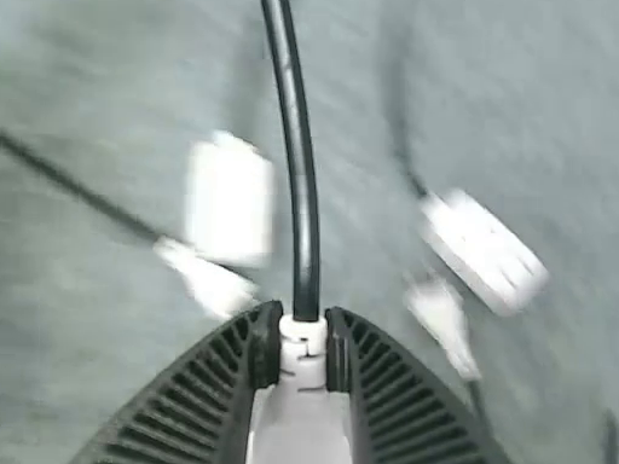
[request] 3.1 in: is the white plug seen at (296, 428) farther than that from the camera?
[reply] Yes
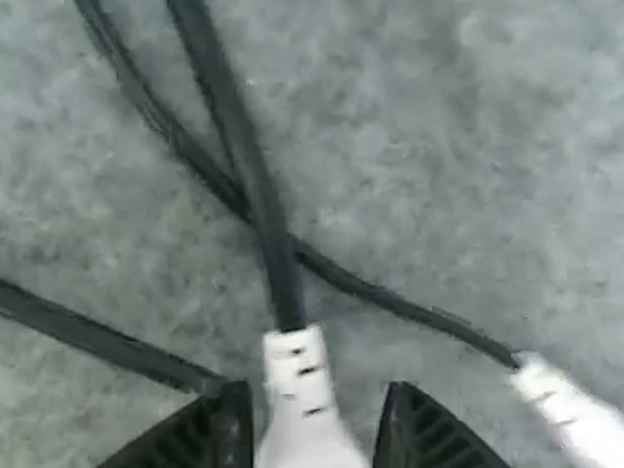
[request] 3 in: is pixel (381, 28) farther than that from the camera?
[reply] Yes
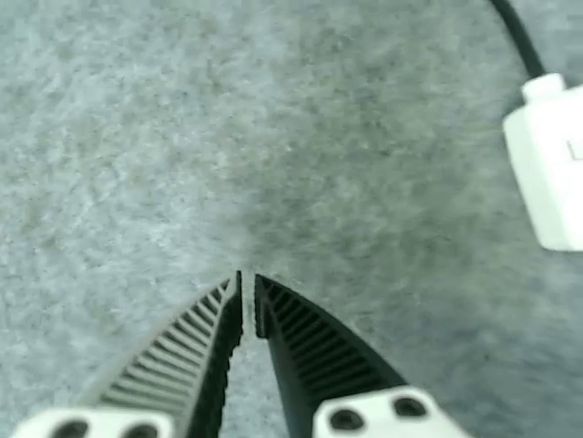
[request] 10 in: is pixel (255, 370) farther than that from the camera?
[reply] No
